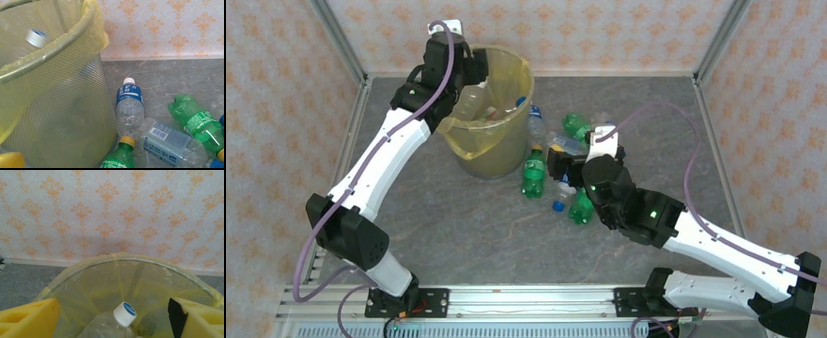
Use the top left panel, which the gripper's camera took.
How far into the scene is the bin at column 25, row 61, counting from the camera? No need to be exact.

I'd say 8 inches.

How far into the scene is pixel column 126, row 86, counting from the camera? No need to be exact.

I'd say 19 inches.

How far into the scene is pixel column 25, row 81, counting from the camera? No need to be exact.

I'd say 8 inches.

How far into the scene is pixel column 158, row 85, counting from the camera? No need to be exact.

I'd say 21 inches.

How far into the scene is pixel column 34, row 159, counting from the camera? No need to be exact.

I'd say 13 inches.

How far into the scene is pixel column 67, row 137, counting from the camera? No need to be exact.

I'd say 12 inches.

